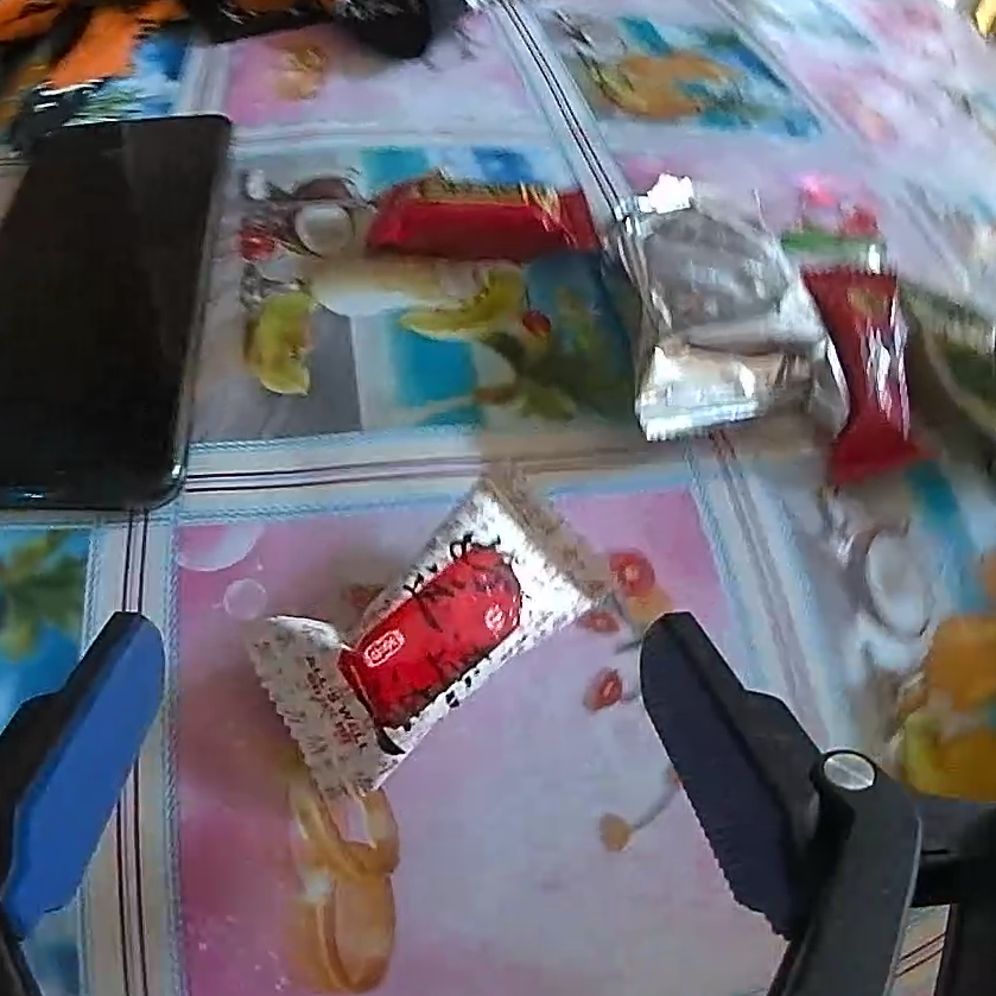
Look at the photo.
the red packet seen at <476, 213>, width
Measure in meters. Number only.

0.024

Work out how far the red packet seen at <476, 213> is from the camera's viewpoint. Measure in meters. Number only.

0.210

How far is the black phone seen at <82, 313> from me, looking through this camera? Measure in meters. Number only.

0.191

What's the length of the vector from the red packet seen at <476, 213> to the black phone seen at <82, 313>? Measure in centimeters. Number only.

11.8

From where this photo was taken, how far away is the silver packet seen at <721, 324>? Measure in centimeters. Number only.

18.1

